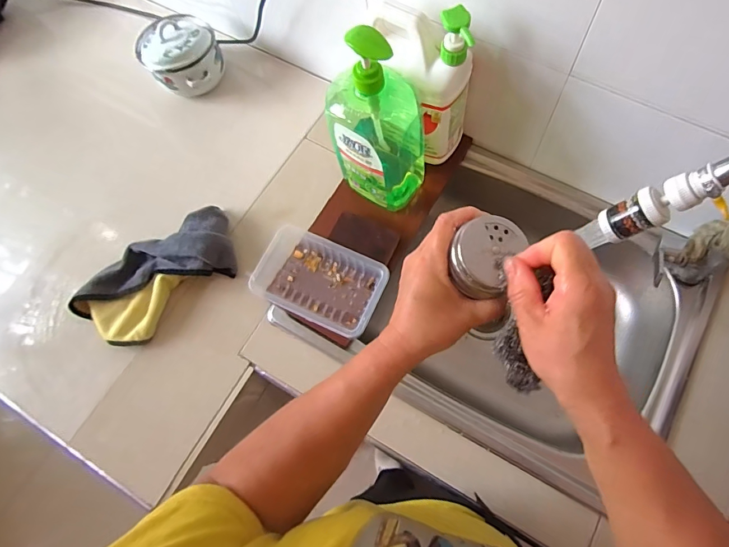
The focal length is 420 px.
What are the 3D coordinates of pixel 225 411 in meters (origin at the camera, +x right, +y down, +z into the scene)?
(-0.205, 0.207, 0.653)

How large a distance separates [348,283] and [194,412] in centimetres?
29.8

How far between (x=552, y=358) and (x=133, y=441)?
659mm

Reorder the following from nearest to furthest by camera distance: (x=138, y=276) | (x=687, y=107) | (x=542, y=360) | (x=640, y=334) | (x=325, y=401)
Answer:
1. (x=542, y=360)
2. (x=325, y=401)
3. (x=687, y=107)
4. (x=640, y=334)
5. (x=138, y=276)

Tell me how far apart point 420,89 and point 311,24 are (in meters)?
0.288

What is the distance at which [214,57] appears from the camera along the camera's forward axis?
2.557ft

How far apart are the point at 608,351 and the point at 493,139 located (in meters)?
0.516

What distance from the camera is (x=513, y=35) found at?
501 millimetres

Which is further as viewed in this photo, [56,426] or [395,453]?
[56,426]

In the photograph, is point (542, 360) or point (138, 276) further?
point (138, 276)

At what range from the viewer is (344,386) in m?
0.328

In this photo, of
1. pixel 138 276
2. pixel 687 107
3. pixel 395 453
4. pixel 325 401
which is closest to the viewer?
pixel 325 401

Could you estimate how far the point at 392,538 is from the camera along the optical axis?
0.888 feet

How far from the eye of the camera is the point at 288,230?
66.4 centimetres

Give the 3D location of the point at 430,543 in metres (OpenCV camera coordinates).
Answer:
(0.045, 0.181, 0.276)

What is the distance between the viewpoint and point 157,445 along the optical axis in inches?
25.94

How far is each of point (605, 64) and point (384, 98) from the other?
284mm

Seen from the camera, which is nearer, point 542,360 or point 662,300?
point 542,360

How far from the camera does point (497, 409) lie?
2.354 feet

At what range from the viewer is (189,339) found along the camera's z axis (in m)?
0.685

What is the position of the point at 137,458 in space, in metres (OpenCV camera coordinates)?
(-0.332, 0.275, 0.661)

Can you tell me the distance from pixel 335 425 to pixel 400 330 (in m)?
0.086

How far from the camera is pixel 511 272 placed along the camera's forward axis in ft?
0.901
